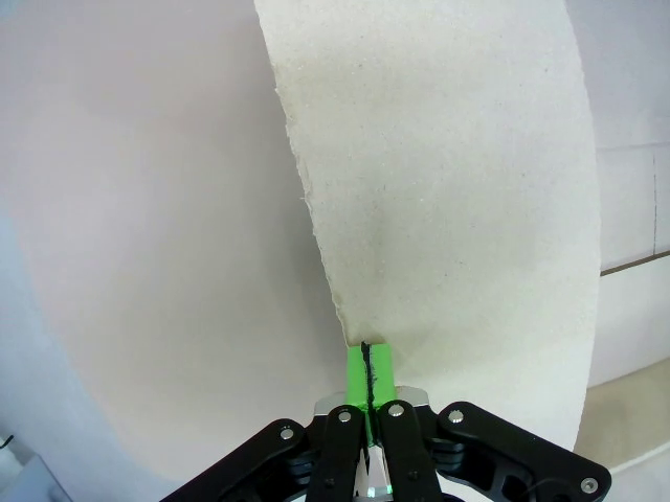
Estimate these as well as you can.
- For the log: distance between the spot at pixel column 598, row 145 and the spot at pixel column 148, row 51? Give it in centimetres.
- 33.6 cm
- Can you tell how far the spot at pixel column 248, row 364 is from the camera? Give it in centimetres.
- 31.7 cm
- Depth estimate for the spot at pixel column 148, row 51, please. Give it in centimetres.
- 23.2 cm
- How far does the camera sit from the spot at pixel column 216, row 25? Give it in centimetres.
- 22.2 cm
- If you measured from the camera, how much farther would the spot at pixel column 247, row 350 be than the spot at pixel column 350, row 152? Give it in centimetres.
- 18.8 cm
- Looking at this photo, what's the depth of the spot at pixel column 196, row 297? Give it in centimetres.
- 29.9 cm
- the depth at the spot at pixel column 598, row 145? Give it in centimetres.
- 21.7 cm
